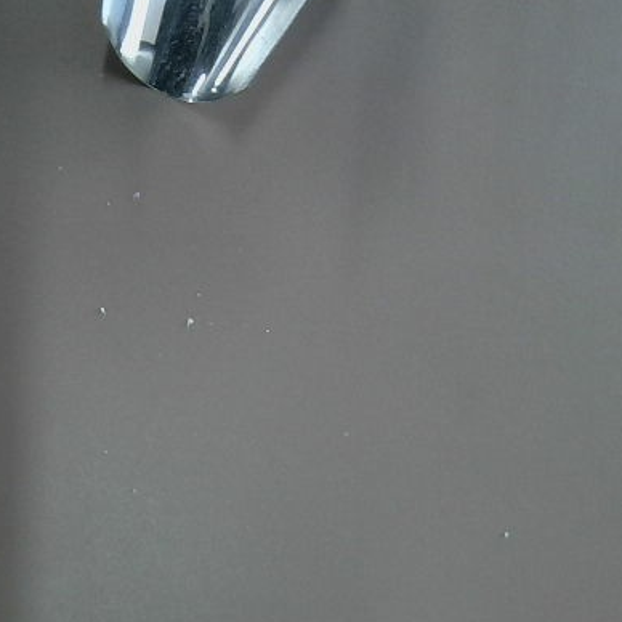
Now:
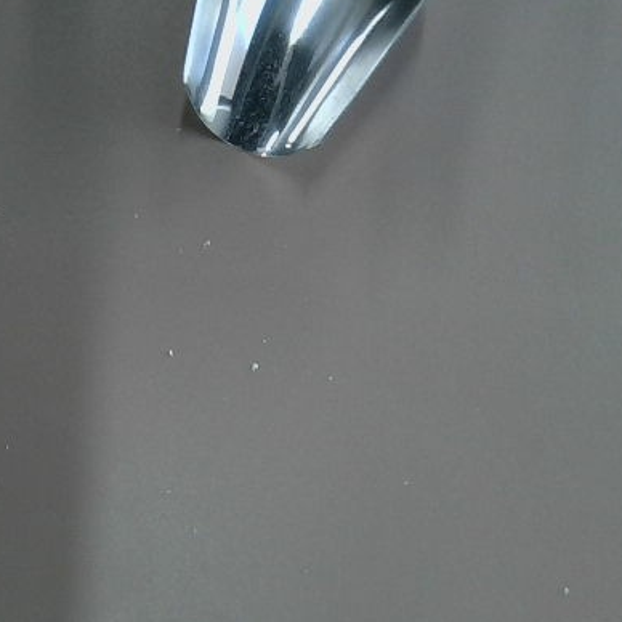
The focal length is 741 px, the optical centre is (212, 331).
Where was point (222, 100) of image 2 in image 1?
[143, 45]
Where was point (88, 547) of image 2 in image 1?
[26, 512]
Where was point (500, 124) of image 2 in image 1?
[434, 64]
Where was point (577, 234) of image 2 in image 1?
[512, 177]
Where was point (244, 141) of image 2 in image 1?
[170, 87]
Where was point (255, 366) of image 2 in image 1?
[191, 321]
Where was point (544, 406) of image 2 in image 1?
[481, 352]
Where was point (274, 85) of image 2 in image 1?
[200, 27]
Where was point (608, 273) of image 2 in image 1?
[543, 216]
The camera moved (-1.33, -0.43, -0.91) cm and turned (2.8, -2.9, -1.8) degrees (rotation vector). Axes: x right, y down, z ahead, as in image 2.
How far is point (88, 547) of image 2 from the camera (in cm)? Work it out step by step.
In image 1: (26, 512)
Lens distortion: small
With the camera's turn undone = (26, 512) rotated by (-2.8, 2.9, 1.8) degrees = (57, 543)
Shift in x = 57 - 88 = -31 px
Pixels from centre = 57 - 212 = -155 px
Depth = (focal length * move right - pixels from centre * move ahead) / shift = (741 * (-1.33) - (-155) * (-0.91)) / (-31) = (-985.53 - 141.05) / (-31) = -1126.58 / (-31) = 36.3 cm
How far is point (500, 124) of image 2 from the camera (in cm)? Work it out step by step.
In image 1: (434, 64)
Lens distortion: small
With the camera's turn undone = (434, 64) rotated by (-2.8, 2.9, 1.8) degrees = (479, 108)
Shift in x = 479 - 500 = -21 px
Pixels from centre = 479 - 212 = 267 px
Depth = (focal length * move right - pixels from centre * move ahead) / shift = (741 * (-1.33) - 267 * (-0.91)) / (-21) = (-985.53 - (-242.97)) / (-21) = -742.56 / (-21) = 35.4 cm
